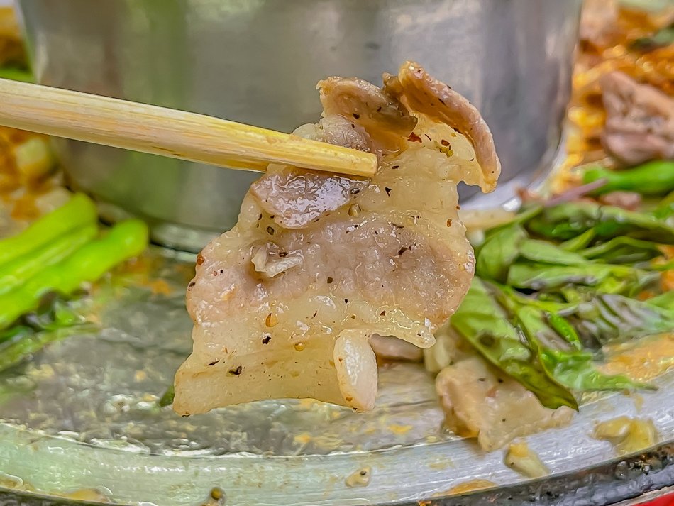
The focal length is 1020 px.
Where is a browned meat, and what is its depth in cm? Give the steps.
Pixel: (330, 275)
Edge pixels: (177, 411), (472, 147)
Size in the image = √((472 - 177)² + (411 - 147)²) = 396 px
Physical size ≈ 6.5 cm
Depth = focal length × physical size / size in the image = 1020 × 6.5 / 396 = 16.7 cm
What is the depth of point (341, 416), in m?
0.198
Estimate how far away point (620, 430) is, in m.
0.188
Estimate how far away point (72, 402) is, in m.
0.202
